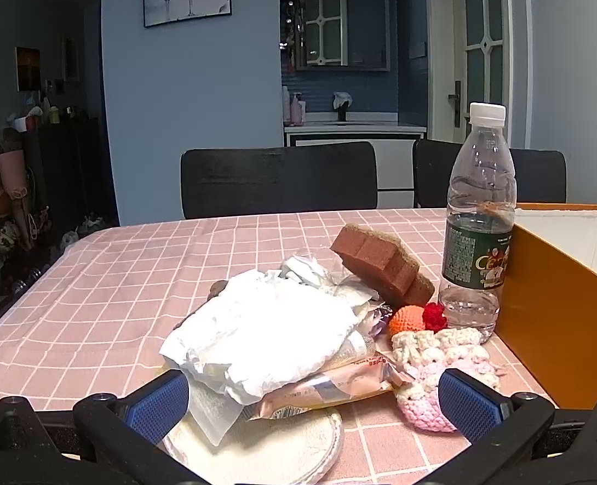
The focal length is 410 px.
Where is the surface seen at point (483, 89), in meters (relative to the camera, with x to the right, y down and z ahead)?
(0.842, -0.725, 1.667)

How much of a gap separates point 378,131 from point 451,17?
0.756m

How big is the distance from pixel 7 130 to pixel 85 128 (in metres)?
0.827

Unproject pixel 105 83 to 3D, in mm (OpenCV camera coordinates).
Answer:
(-999, -840, 1845)

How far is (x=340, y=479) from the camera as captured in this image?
0.233 meters

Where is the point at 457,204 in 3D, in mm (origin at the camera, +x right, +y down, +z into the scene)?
(137, -34, 337)

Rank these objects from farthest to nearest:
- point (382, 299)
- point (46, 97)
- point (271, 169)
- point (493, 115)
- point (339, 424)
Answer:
1. point (46, 97)
2. point (271, 169)
3. point (382, 299)
4. point (493, 115)
5. point (339, 424)

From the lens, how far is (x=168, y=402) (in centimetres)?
11.8

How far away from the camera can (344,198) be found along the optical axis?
32.72 inches

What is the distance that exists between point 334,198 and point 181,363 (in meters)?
0.588

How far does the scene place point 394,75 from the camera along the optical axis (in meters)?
2.468

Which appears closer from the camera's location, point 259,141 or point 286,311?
point 286,311

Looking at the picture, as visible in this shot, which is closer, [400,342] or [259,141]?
[400,342]

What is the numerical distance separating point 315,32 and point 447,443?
8.412 ft

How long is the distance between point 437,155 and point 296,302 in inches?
27.60

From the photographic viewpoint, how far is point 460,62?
72.20 inches

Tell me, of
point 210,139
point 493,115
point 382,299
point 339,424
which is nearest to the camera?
point 339,424

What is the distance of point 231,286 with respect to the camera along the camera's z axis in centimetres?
34.8

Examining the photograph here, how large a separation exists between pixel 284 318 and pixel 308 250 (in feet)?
0.999

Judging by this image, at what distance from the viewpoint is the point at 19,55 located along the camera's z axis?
252.8 centimetres

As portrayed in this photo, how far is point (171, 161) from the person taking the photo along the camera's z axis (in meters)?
2.016

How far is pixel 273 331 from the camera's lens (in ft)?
0.960

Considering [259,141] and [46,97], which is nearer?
[259,141]
